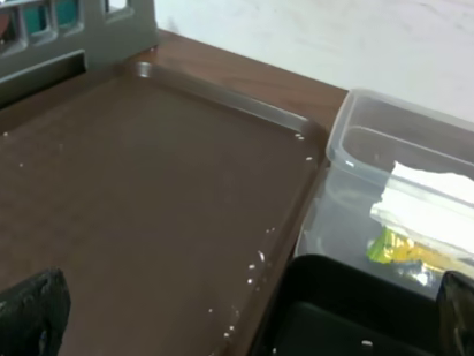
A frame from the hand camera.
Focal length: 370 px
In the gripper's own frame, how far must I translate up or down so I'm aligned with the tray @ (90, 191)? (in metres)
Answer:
0.075 metres down
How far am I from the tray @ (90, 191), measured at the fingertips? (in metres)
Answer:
0.249 metres
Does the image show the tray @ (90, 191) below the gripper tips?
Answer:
no
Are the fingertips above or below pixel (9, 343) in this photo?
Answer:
above
